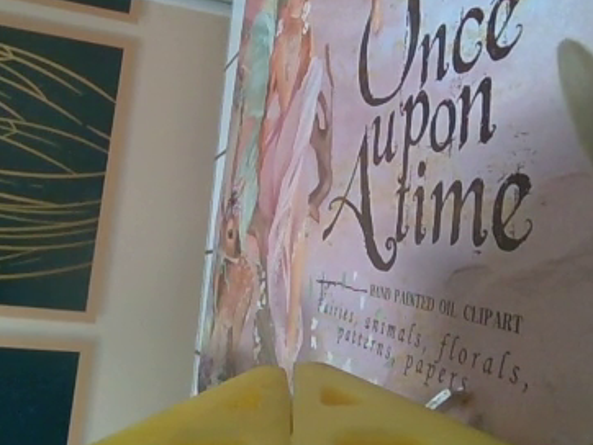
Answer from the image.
> Judging from the image, how far is the point at (354, 216) from the tin box seen at (541, 170)?
5.4 cm
> What's the extra depth of the point at (348, 82) beyond the tin box seen at (541, 170)?
6.0 cm
> Of the point at (192, 213) and the point at (289, 413), is the latter farther from the camera? Reply YES or NO.
NO
> What's the distance from my viewpoint to the point at (69, 12)?
72.6 cm
> Give the depth of the point at (77, 437) relative to the camera.
70.1 cm
> Please report the distance between the lens and the point at (35, 48).
71.2 cm
> At what distance from the camera does the point at (354, 216) appear?
13.4 cm
